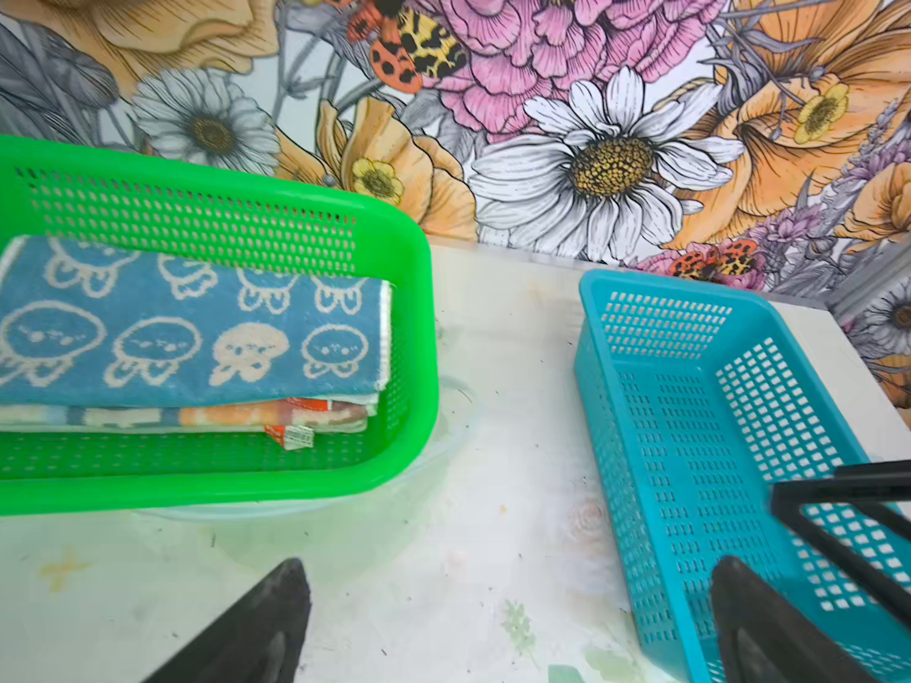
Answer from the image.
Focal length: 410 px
Q: Relative to my gripper, is the green basket at x=221, y=213 on the left or the right?
A: Left
Q: The blue towel at x=91, y=324 — how far ahead of the fingertips along the approach axis?
A: 0.213 metres
Q: How far in front of the end effector tip, along its axis, is the green basket at x=221, y=213?
A: 0.318 metres
Q: Give the horizontal offset in the image from the fingertips to the blue towel at x=91, y=324.
A: 0.299 metres left
Q: In the gripper frame, what's the up/down move from the current aim to the green basket at x=221, y=213?
A: 0.026 metres up
